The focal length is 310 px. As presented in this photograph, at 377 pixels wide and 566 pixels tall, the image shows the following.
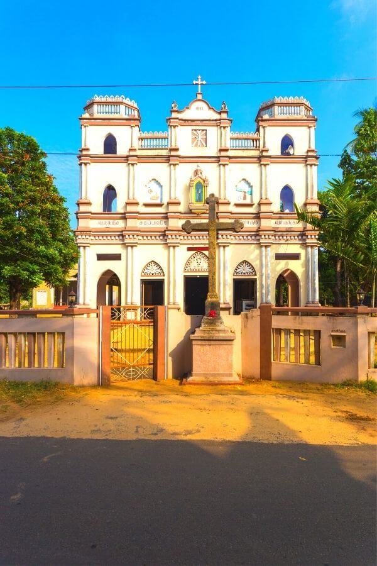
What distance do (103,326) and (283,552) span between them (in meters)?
5.53

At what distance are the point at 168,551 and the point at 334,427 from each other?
310 centimetres

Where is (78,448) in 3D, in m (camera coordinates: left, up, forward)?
(1.33, -1.99, 3.76)

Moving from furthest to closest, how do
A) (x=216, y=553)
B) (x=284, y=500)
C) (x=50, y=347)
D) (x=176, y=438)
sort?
(x=50, y=347) → (x=176, y=438) → (x=284, y=500) → (x=216, y=553)

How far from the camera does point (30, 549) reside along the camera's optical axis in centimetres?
223

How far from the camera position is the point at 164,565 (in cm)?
210

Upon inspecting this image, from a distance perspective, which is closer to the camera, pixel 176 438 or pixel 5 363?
pixel 176 438

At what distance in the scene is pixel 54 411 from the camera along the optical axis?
5.11 m

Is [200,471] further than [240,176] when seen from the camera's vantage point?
No

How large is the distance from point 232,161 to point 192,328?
12.4 metres

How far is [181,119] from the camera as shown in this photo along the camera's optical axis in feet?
56.9

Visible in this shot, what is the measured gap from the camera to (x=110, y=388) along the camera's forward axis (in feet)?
21.5

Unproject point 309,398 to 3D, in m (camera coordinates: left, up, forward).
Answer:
(-2.25, -2.15, 5.82)

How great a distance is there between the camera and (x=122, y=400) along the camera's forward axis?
18.3ft

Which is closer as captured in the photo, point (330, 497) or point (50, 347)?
point (330, 497)

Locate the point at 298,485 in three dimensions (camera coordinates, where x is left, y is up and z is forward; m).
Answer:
(-1.06, -1.93, 2.99)

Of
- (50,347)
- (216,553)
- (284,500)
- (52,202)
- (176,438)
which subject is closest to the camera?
(216,553)

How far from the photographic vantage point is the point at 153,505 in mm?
2684

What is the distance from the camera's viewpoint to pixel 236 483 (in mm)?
3021

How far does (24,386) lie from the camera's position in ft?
21.1

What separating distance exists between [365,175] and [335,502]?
1485 centimetres

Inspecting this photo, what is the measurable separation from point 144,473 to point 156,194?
15.7 metres

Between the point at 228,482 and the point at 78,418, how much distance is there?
269cm
